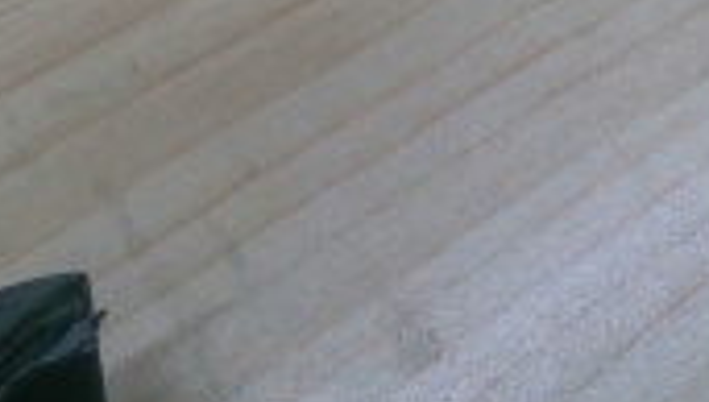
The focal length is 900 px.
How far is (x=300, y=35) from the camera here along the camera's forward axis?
4.86 inches

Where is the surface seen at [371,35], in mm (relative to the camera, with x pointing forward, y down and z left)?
(123, -22, -3)

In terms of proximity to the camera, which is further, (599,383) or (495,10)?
(495,10)

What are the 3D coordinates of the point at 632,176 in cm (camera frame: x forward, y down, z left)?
(10.9, -0.3, -3.5)

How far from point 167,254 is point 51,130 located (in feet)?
0.081

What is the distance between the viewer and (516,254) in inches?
4.16

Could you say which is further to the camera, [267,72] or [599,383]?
[267,72]

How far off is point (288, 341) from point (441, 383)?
0.060 ft

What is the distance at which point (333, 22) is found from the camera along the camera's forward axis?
0.407 feet

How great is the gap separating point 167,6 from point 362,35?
2.7cm

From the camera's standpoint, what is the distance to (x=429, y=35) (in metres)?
0.122

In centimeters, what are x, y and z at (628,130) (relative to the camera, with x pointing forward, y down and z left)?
(11.2, -0.9, -3.5)

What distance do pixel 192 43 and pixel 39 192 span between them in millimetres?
28

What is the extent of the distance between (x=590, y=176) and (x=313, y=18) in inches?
1.71

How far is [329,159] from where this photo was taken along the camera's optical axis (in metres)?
0.114

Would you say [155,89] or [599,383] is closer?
[599,383]

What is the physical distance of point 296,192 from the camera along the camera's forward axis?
112 mm

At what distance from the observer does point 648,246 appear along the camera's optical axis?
4.12 inches

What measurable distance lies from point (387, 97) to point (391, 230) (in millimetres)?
19

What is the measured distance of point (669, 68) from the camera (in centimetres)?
11.6

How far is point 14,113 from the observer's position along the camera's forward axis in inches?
4.79
